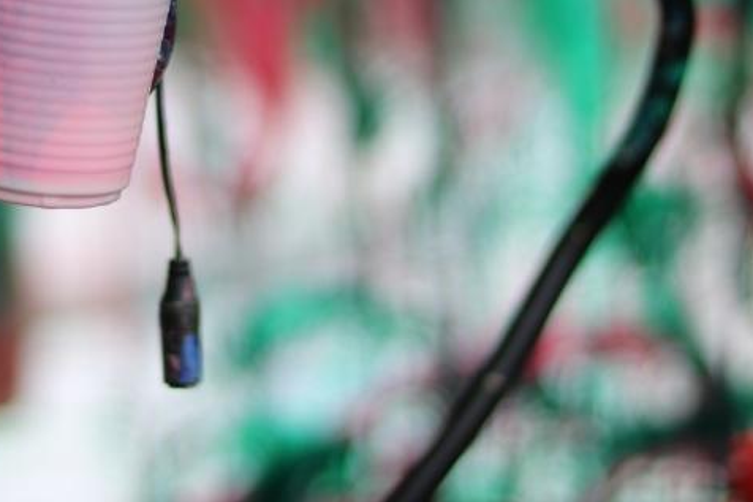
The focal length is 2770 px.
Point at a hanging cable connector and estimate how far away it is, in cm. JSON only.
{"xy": [177, 289], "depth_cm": 71.8}
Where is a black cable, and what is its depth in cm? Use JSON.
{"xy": [168, 174], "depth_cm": 71.1}
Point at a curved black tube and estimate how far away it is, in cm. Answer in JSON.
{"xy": [614, 171], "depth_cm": 77.5}
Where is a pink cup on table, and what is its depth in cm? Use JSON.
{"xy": [60, 2], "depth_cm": 64.2}
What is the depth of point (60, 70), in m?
0.64
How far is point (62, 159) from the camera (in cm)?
64.9
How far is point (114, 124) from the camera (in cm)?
65.2
